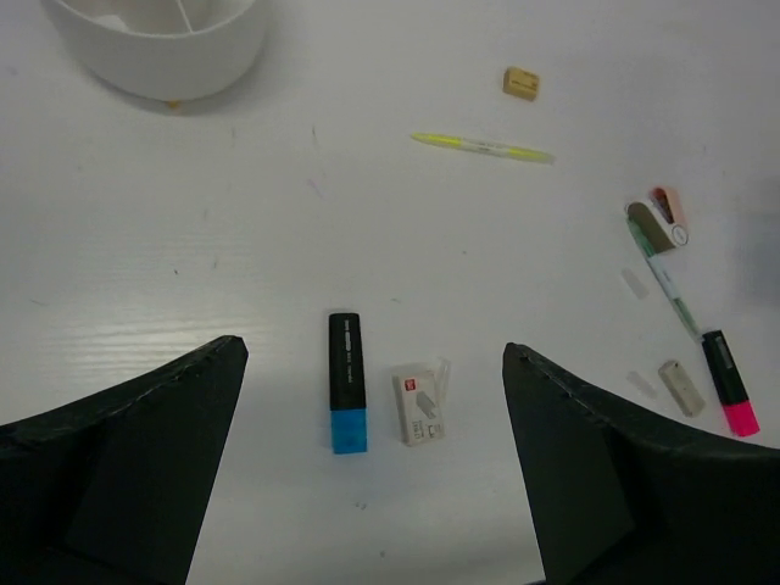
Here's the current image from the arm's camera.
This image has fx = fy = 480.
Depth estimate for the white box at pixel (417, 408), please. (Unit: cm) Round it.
37cm
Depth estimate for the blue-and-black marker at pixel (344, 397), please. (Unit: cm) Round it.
35cm
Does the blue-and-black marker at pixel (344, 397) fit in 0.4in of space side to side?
no
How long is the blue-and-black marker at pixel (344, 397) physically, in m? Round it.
0.10m
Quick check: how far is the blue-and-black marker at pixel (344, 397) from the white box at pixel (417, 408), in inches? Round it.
2in
